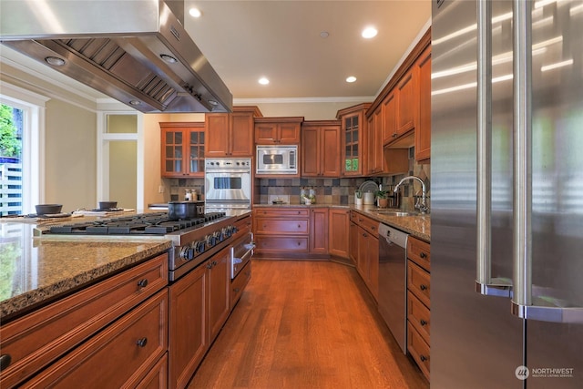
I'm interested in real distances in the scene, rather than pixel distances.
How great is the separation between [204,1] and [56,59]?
1.56 m

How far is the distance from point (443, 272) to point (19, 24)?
6.11 feet

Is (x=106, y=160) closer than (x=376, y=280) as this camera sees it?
No

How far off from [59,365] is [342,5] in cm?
290

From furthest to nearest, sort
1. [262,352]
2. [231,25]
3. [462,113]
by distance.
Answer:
1. [231,25]
2. [262,352]
3. [462,113]

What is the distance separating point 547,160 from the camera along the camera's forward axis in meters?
0.54

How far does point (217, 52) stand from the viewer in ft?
10.3

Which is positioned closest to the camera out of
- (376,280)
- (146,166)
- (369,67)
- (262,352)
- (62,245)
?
(62,245)

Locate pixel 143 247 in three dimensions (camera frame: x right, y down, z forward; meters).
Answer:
(-0.55, 0.20, 0.95)

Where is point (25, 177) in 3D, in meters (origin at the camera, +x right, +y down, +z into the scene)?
(-3.66, -0.24, 3.51)

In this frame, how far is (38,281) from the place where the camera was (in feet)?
1.91

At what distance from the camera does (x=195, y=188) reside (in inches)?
191

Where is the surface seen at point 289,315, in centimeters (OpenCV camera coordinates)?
(-2, 102, 216)

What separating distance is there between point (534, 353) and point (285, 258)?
3.50 metres

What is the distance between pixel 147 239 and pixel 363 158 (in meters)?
3.37

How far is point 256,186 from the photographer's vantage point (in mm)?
4301

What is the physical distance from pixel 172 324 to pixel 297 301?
1.52 m

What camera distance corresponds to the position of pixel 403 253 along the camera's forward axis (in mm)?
1602

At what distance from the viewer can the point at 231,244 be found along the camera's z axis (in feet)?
6.53

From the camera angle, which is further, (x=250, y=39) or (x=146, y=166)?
(x=146, y=166)

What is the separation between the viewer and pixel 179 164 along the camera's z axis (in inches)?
181

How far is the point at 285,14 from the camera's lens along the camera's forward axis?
2.43m

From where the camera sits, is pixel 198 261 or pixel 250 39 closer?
pixel 198 261
